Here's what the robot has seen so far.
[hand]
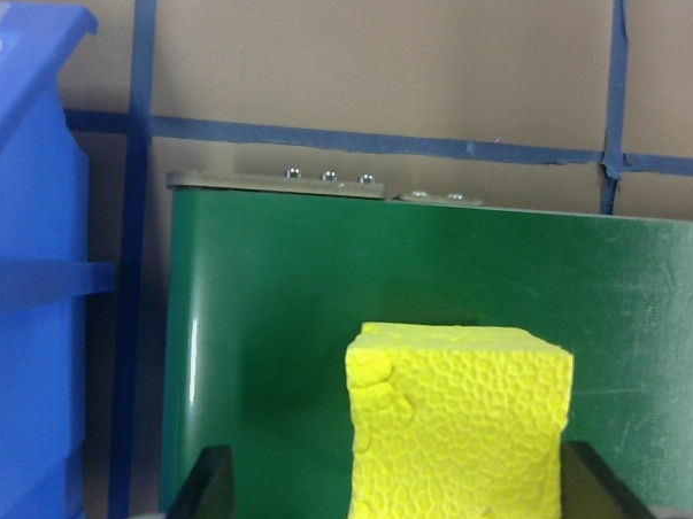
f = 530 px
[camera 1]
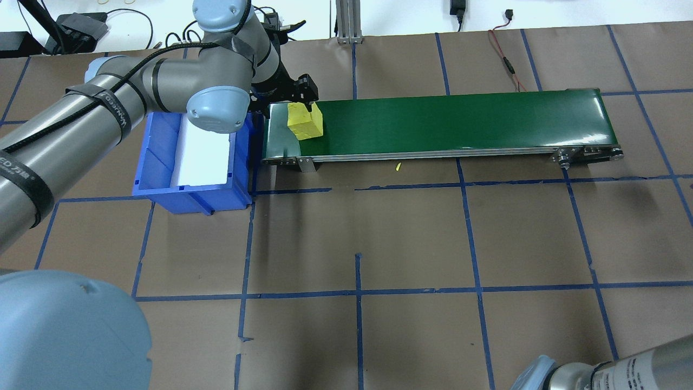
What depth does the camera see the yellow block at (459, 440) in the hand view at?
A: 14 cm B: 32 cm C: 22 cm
A
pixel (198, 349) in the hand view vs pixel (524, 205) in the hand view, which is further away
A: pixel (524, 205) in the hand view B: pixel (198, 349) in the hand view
A
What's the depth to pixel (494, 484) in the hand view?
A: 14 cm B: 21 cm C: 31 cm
A
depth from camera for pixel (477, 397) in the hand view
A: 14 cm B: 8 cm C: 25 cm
A
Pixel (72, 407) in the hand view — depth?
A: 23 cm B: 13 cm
A
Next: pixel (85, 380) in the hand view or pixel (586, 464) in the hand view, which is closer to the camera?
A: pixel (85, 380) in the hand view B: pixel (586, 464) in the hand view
B
